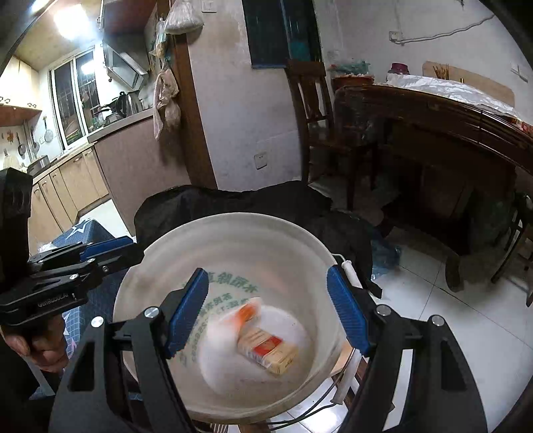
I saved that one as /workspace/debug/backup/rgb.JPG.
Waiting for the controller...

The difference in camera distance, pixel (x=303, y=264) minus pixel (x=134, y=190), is -77.0 cm.
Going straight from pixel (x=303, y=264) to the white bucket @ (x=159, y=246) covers 18.7 cm.
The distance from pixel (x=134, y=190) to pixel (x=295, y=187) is 95.3 cm.
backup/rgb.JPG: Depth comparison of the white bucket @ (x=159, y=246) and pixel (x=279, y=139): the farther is pixel (x=279, y=139).
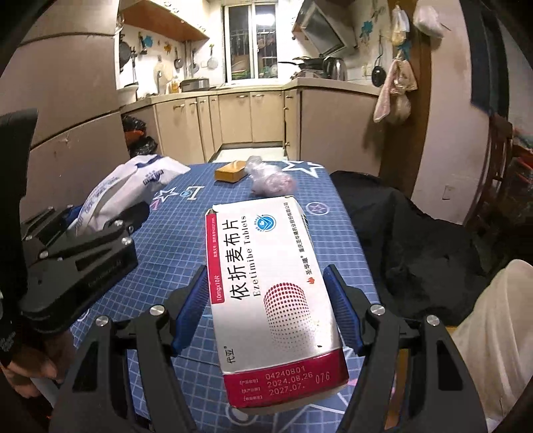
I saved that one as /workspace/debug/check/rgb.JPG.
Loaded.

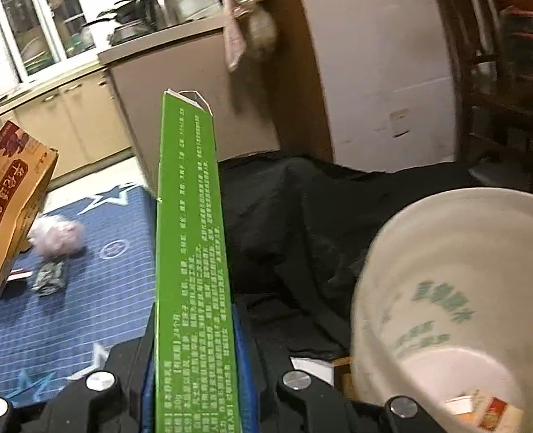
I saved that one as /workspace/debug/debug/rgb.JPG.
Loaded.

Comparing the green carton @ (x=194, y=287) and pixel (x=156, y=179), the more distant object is pixel (x=156, y=179).
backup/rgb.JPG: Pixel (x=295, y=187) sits 113.3 cm from the camera.
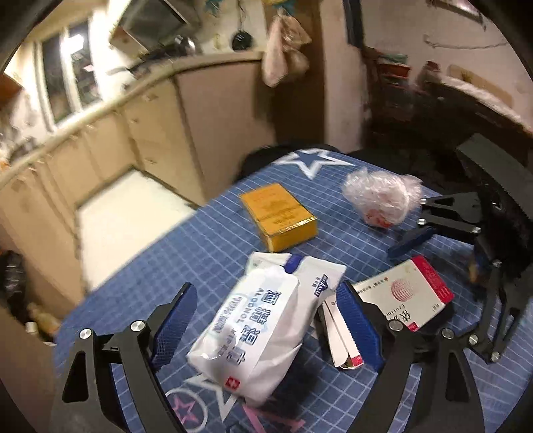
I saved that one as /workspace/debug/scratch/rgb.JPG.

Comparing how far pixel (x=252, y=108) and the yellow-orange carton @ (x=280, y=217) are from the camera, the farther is pixel (x=252, y=108).
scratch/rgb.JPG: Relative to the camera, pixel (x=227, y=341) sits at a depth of 11.2 cm.
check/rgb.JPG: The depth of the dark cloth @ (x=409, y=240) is 71.4 cm.
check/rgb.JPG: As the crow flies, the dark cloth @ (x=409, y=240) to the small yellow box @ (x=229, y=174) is 76.4 cm.
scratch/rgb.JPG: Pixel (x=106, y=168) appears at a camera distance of 153.3 cm.
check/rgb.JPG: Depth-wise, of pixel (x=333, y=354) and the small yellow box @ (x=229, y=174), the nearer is pixel (x=333, y=354).
